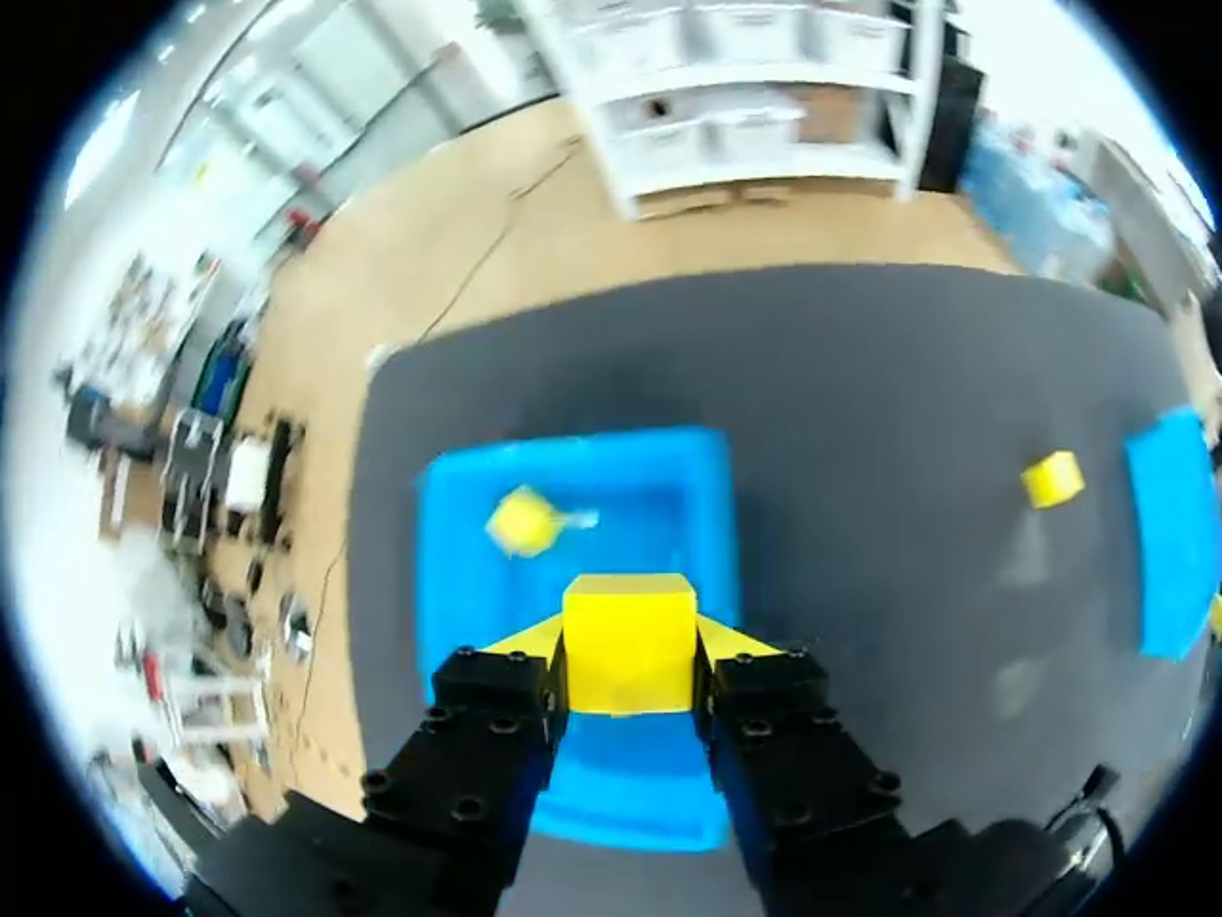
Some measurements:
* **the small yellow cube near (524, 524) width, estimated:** 4 cm
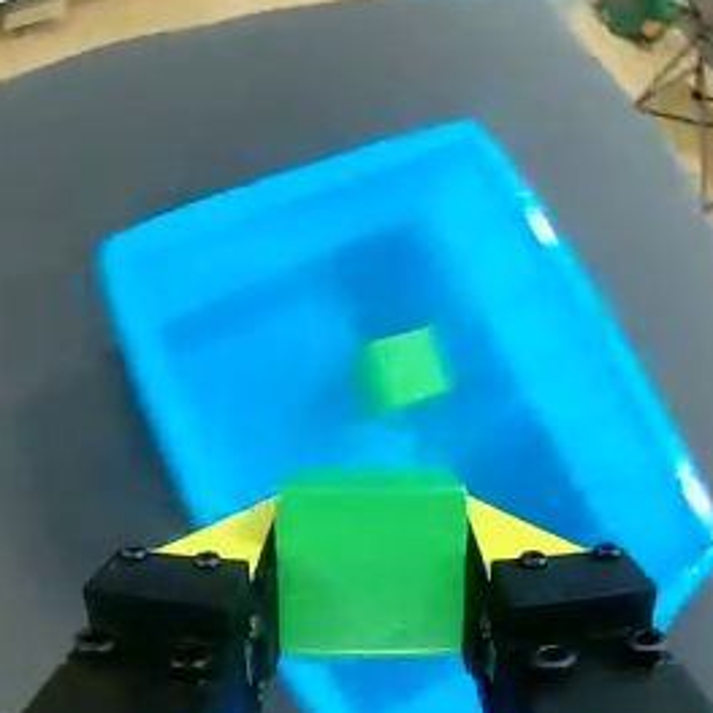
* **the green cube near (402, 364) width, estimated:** 3 cm
